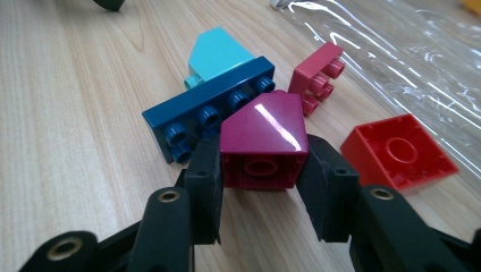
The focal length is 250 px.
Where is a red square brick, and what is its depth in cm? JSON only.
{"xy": [399, 150], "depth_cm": 11.0}
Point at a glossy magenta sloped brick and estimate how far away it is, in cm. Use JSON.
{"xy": [263, 141], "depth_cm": 7.9}
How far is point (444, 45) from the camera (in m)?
0.182
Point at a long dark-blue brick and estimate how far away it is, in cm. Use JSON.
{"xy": [210, 111], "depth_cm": 10.4}
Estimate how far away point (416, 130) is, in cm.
11.2
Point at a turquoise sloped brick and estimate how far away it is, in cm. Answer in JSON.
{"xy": [219, 53], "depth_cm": 12.0}
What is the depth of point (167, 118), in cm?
9.8
